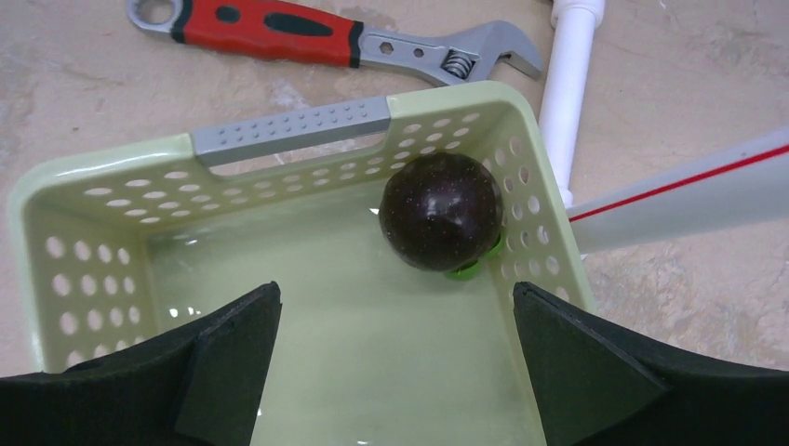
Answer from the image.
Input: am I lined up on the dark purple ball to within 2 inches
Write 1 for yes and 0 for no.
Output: 1
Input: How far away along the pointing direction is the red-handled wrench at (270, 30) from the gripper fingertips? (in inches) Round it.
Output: 7
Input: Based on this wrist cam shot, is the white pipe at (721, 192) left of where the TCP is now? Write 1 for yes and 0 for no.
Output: 0
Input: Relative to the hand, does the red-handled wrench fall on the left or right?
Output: left
